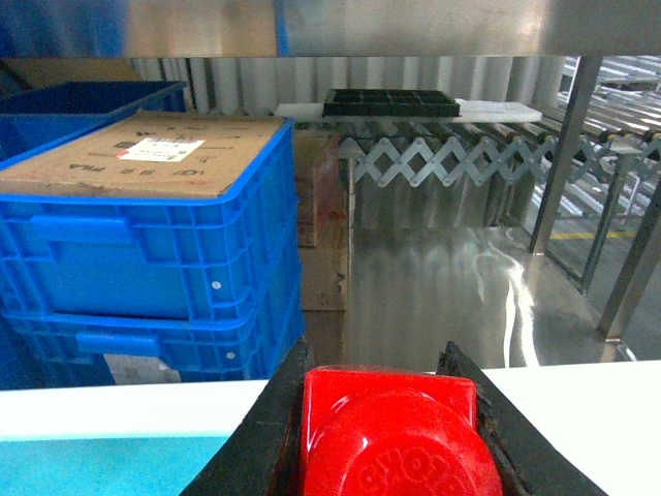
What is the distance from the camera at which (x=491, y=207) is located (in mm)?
2093

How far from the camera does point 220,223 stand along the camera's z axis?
426 mm

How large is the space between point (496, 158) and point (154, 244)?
1.188 meters

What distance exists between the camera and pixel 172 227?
42.5cm

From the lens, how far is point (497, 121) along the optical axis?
1432 mm

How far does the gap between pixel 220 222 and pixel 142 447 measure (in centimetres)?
21.8

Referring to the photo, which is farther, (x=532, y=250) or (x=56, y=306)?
(x=532, y=250)

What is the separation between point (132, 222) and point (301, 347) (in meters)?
0.399

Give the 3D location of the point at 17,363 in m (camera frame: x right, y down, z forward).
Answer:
(-0.421, 0.138, 0.547)

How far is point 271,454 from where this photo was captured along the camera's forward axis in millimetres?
63

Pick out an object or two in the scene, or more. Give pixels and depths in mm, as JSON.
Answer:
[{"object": "rail", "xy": [413, 25], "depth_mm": 586}]

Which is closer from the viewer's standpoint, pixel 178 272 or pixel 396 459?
pixel 396 459

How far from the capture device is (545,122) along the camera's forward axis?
144.5 cm

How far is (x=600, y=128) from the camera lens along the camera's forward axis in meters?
1.412

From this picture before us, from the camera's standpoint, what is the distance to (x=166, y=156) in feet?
1.902

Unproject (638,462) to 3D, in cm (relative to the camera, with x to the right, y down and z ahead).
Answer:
(29.0, 19.4, 39.4)

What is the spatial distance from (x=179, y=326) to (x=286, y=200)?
307 mm

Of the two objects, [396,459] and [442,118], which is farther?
[442,118]
